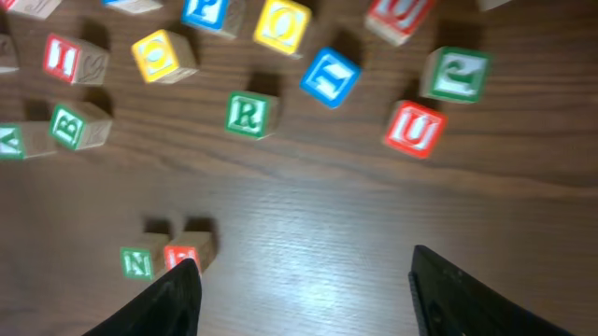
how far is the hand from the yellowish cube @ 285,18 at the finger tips Roughly 16.9 centimeters.
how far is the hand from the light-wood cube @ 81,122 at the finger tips Roughly 24.2 centimeters.
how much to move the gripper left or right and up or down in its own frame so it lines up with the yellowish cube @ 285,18 Left: 0.8 centimeters; up: 7.8 centimeters.
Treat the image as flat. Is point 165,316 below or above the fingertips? Below.
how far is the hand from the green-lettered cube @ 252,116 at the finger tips Roughly 14.5 centimeters.
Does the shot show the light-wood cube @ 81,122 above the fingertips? Yes.
